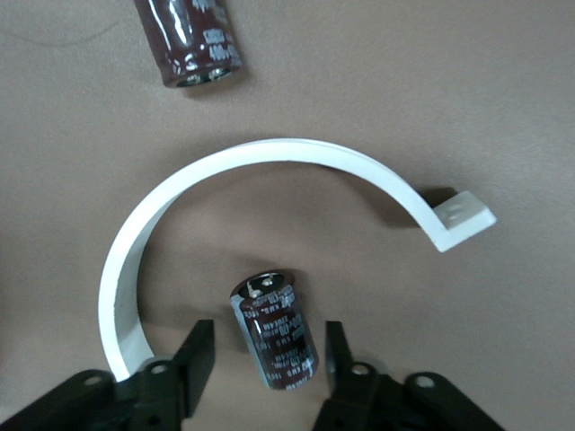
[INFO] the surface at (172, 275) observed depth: 16.7 cm.
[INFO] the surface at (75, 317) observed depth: 17.2 cm.
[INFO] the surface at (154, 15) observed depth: 11.4 cm.
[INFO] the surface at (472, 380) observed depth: 18.9 cm.
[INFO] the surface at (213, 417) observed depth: 19.2 cm.
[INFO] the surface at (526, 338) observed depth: 18.2 cm.
